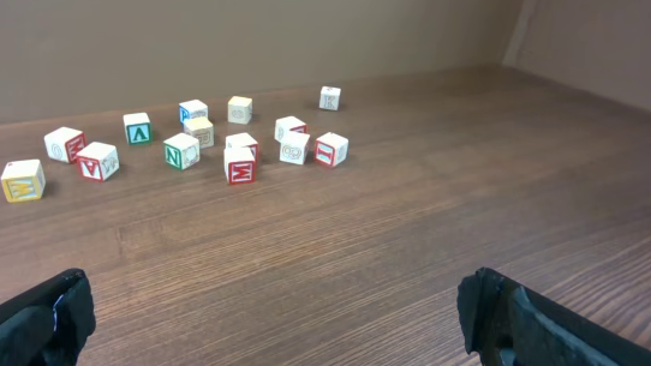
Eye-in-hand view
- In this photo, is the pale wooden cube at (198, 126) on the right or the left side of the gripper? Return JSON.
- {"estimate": "left"}
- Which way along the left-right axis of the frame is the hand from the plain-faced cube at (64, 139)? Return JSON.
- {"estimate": "right"}
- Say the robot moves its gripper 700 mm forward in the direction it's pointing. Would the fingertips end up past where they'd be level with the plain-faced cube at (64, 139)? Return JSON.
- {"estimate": true}
